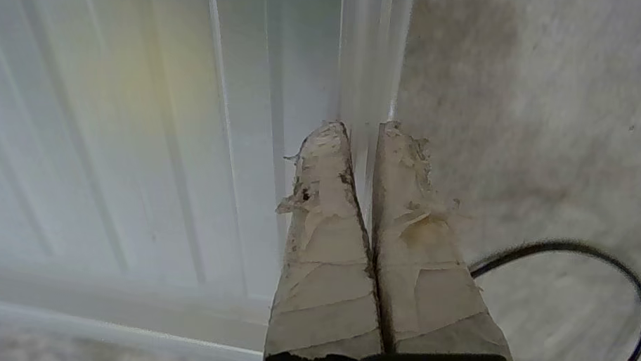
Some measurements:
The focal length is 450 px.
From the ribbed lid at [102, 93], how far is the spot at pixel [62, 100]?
2.5 cm
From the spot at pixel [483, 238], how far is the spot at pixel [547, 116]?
9.7 cm
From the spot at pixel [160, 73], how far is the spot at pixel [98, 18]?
3.9 cm
